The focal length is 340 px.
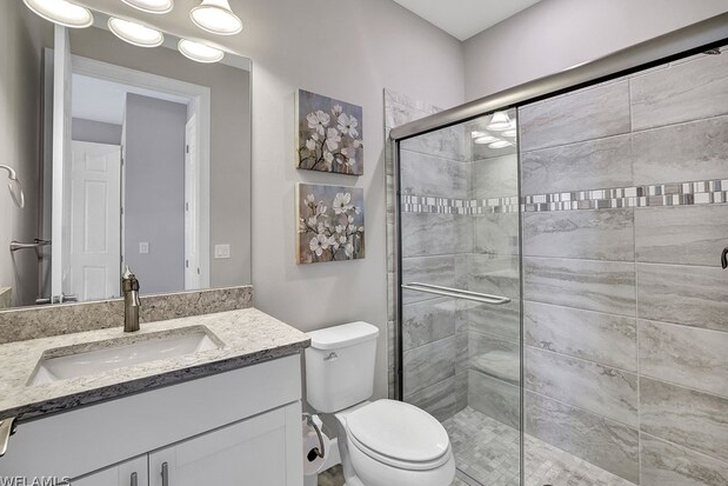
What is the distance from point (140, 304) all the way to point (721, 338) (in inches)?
94.9

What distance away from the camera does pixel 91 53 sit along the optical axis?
1.22 m

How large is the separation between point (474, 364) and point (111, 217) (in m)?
1.88

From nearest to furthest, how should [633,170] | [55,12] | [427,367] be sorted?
[55,12], [633,170], [427,367]

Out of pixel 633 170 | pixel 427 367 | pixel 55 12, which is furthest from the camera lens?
pixel 427 367

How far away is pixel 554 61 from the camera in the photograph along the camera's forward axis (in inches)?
82.9

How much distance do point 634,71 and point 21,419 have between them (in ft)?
6.47

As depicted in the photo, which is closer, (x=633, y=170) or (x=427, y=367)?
(x=633, y=170)

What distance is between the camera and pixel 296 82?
1.70 meters

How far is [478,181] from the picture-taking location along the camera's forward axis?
1.81m

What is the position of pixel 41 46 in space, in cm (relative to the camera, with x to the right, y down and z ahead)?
(-109, -66, 113)

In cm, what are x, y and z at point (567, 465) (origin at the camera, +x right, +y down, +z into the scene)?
(113, 123, 188)

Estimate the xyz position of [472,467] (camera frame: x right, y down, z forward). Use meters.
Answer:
(0.56, 1.17, 1.77)

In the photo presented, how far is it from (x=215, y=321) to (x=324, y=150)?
0.99m

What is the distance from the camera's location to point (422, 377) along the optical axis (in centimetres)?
210

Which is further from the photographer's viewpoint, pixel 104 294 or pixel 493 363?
pixel 493 363

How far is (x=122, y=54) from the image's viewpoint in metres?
1.28

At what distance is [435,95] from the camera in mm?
2388

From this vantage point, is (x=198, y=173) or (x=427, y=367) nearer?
(x=198, y=173)

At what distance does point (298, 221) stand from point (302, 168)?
0.89 ft

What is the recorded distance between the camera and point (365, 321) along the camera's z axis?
77.2 inches

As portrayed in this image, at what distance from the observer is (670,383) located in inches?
63.3

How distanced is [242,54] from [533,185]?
1790mm
